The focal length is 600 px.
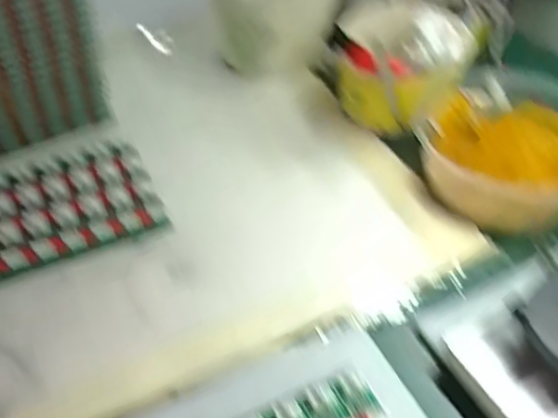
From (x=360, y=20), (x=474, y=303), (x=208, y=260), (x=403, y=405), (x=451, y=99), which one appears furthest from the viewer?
(x=360, y=20)

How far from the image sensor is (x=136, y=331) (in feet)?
1.350

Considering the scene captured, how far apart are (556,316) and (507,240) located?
0.108 meters

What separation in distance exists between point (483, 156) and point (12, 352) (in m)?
0.367

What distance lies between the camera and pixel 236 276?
0.453m

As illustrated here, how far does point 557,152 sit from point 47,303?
0.388 metres

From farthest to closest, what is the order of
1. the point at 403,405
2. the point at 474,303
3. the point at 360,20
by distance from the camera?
1. the point at 360,20
2. the point at 474,303
3. the point at 403,405

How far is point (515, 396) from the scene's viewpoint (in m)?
0.351

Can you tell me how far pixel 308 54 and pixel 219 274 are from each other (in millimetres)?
281

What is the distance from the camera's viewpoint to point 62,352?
396mm

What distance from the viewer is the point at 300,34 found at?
23.70 inches

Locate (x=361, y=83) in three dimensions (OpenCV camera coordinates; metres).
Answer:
(0.068, -0.104, 0.515)

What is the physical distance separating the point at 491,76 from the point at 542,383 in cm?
30.1

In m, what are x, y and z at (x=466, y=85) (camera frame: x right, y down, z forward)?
(0.156, -0.103, 0.524)

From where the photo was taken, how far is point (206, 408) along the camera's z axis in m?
0.364

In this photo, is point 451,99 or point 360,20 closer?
point 451,99

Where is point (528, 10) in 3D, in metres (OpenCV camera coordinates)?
(0.251, -0.200, 0.642)

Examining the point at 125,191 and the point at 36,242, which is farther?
the point at 125,191

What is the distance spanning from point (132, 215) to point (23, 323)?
114 millimetres

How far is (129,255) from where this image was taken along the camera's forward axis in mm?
436

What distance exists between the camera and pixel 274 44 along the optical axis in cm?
59.9

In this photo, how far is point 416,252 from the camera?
1.685 feet
